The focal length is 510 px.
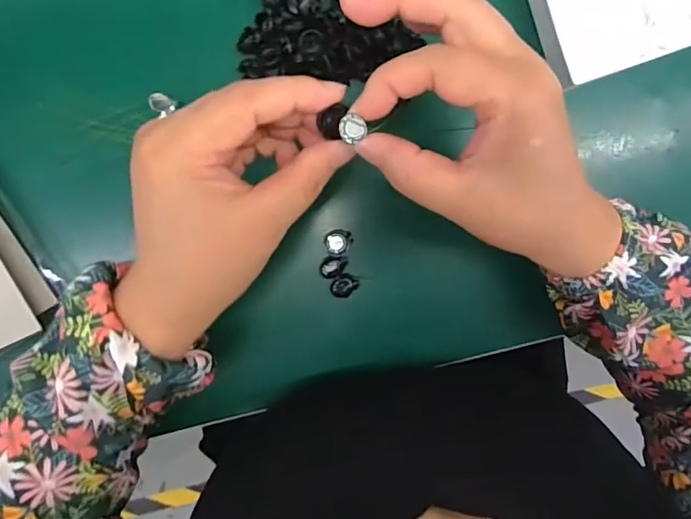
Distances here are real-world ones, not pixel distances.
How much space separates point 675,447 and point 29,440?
333 mm

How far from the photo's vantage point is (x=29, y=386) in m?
0.244

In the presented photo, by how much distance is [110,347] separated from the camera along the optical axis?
223mm

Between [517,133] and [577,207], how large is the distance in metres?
0.047

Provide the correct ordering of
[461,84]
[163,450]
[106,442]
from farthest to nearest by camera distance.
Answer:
[163,450]
[106,442]
[461,84]

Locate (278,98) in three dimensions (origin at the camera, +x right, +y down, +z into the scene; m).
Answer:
(-0.026, -0.063, 0.199)

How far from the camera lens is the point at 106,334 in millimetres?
223

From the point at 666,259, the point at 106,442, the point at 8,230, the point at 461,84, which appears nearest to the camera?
the point at 461,84

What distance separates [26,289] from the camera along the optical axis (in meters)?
0.317

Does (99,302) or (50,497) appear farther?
(50,497)

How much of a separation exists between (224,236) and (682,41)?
30.3 cm

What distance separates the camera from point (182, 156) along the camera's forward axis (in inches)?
7.67

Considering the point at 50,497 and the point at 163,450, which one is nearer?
the point at 50,497

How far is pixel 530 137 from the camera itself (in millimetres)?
188

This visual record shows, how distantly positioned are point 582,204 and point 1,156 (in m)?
0.332

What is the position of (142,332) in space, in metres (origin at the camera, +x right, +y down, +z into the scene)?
(-0.089, 0.032, 0.229)

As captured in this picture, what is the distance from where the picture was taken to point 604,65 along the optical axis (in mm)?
293

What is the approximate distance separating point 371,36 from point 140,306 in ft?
0.649

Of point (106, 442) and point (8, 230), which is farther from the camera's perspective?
point (8, 230)

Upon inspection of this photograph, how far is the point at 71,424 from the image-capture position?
24.1 centimetres

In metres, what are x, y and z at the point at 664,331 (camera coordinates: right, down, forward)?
(0.167, 0.037, 0.253)

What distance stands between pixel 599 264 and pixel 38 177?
0.325 m

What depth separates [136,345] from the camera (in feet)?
0.746
